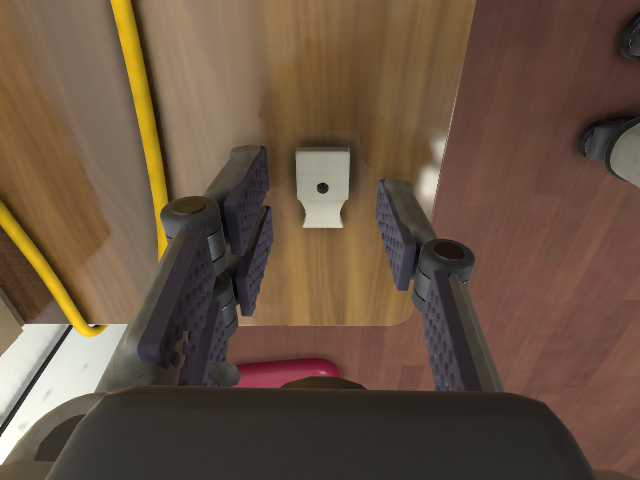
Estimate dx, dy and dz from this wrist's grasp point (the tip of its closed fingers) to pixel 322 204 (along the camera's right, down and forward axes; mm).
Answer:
(0, -10, 43)

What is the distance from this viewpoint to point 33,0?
13.3 cm

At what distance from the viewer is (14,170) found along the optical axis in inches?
6.76

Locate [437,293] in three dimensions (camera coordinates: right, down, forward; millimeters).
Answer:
(29, 13, 87)

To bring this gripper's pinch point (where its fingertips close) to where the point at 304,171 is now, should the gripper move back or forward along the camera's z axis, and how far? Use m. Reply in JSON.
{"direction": "forward", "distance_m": 0.030}

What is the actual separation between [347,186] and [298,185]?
0.077ft

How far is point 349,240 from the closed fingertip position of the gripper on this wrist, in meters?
0.062

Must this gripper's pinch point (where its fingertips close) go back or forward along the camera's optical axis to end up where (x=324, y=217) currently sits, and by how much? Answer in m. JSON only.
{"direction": "forward", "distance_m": 0.047}

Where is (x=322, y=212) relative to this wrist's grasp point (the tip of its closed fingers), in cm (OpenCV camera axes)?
(0.0, -0.6, 4.5)

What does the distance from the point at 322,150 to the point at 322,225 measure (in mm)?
40

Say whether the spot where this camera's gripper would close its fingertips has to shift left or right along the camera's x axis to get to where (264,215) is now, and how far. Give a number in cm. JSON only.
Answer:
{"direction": "left", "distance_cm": 2.4}

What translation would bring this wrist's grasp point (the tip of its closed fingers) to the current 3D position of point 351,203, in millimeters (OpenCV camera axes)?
(15, -11, 47)

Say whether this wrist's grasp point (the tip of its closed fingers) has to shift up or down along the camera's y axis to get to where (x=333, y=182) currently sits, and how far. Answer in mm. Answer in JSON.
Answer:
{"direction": "up", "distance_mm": 19}

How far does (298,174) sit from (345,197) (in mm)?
25

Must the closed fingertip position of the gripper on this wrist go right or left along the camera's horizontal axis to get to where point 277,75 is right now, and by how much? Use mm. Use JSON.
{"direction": "left", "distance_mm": 19}

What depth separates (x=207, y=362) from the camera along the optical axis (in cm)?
8.5

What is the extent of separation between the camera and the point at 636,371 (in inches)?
41.23

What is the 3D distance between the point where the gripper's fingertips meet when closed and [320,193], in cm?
4.0

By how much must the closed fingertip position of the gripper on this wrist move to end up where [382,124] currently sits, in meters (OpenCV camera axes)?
(0.027, -0.044, 0.025)

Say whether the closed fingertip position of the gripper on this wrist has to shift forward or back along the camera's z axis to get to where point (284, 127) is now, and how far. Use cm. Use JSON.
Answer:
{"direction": "forward", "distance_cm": 2.6}
